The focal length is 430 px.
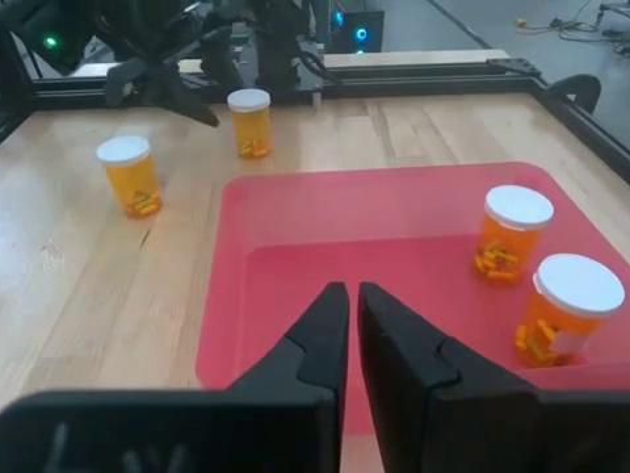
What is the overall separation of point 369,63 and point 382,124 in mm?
205

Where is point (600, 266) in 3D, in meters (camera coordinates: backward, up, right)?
(-0.253, -0.018, 0.175)

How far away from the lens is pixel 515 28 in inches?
157.66

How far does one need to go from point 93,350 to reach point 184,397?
0.302 m

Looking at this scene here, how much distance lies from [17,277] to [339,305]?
1.196 ft

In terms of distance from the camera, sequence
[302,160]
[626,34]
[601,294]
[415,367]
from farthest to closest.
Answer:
[626,34]
[302,160]
[601,294]
[415,367]

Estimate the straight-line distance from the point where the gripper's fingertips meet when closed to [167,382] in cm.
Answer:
20.9

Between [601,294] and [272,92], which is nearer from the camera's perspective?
[601,294]

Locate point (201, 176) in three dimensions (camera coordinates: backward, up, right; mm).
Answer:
(-458, 65, -124)

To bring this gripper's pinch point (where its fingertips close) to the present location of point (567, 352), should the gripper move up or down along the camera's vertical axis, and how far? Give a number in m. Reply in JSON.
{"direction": "down", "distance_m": 0.055}

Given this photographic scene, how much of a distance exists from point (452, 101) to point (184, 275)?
1.461 ft

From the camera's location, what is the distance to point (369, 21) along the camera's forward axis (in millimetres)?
2773

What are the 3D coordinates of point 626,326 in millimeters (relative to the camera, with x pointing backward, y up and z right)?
(-248, -54, 188)

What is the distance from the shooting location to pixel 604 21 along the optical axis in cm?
381.3

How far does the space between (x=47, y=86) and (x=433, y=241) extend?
0.592 metres

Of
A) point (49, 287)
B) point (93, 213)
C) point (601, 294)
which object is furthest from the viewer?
point (93, 213)

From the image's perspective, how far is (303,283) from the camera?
336 mm

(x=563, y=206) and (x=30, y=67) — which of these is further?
(x=30, y=67)

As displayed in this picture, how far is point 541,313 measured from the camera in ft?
0.832

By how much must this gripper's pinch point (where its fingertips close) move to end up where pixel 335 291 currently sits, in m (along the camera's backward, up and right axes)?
(0.017, 0.006, -0.007)

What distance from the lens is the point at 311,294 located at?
1.074 feet

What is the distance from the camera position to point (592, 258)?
278 mm

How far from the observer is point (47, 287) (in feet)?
1.105

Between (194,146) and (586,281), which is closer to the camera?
(586,281)

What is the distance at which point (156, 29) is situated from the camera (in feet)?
1.346

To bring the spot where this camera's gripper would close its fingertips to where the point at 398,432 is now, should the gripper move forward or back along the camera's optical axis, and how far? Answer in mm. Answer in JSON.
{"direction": "back", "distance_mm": 40}

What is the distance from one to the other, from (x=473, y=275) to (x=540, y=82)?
41.0cm
